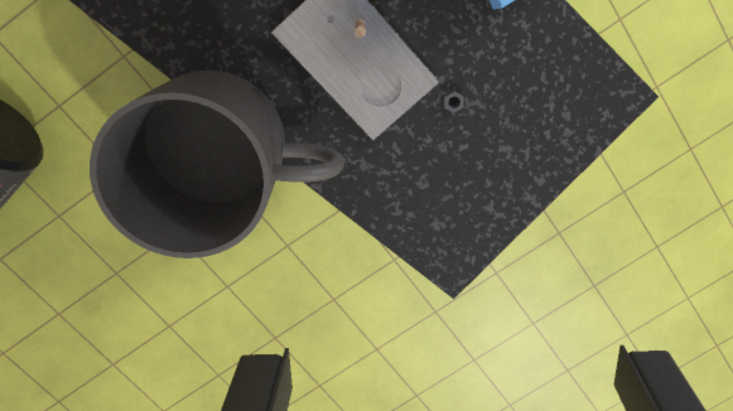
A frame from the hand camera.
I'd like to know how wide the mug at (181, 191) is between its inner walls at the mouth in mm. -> 91 millimetres
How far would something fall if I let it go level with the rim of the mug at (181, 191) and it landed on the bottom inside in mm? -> 77 millimetres
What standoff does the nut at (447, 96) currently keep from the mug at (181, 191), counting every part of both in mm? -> 79 millimetres
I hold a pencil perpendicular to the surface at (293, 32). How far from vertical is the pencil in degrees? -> 0°
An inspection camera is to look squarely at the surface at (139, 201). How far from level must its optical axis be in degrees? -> 0°
